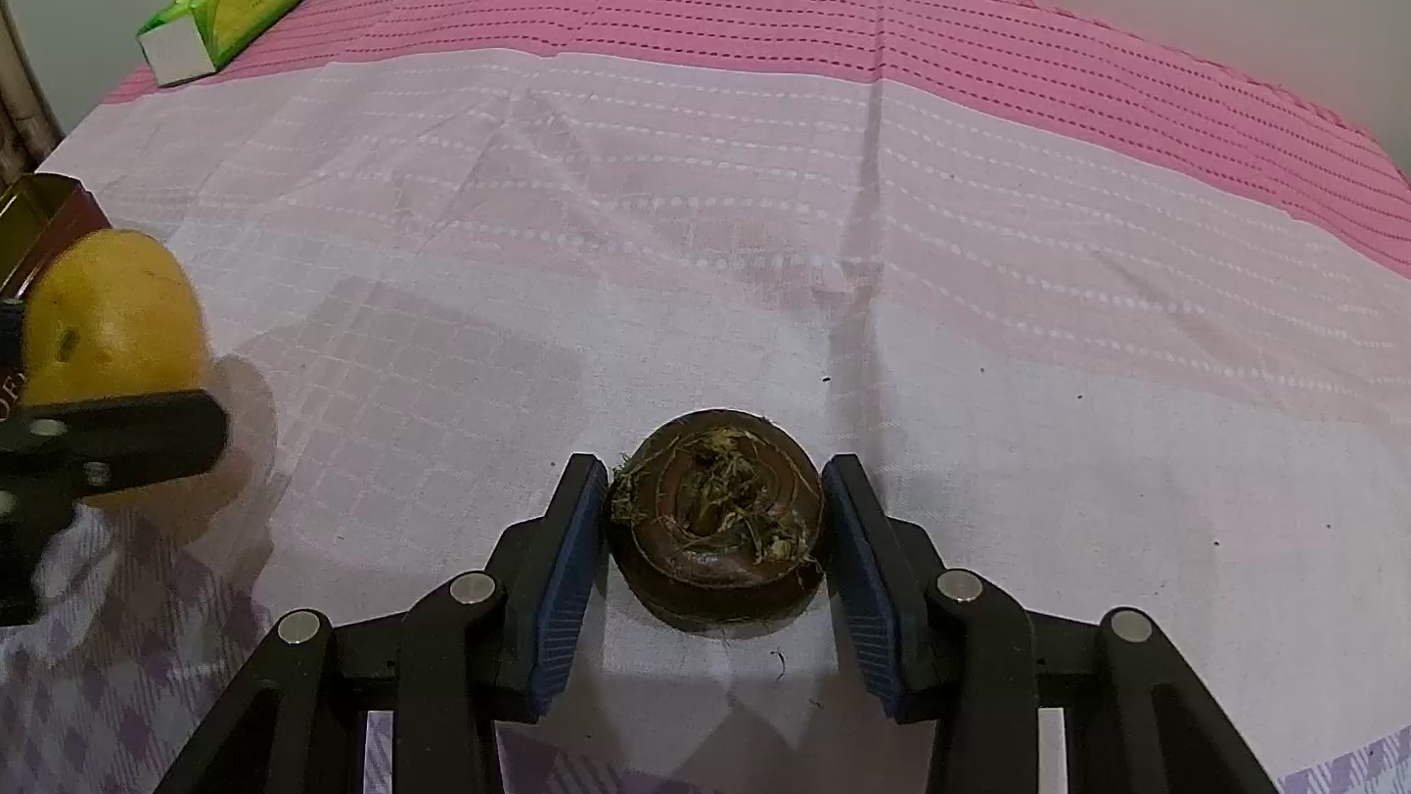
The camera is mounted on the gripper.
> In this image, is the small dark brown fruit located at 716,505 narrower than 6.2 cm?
Yes
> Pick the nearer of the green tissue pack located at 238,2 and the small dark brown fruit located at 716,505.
The small dark brown fruit
